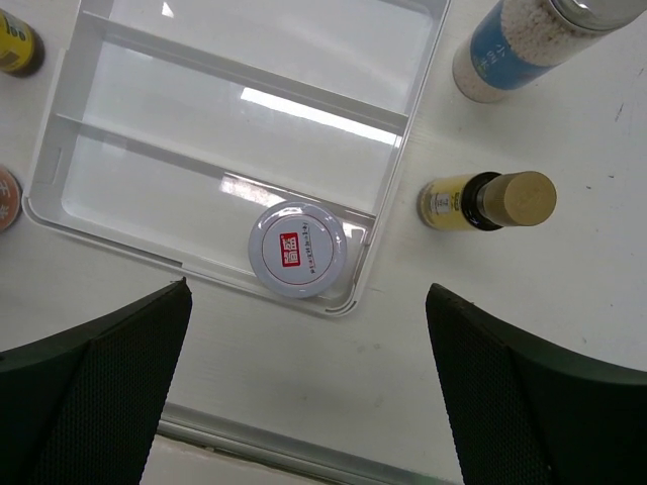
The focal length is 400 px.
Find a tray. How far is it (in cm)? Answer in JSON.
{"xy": [196, 115], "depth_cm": 33.2}
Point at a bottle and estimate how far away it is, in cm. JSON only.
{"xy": [488, 201], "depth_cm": 21.3}
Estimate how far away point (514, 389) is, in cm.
8.1
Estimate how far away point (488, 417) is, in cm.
9.4
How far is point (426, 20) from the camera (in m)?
0.327
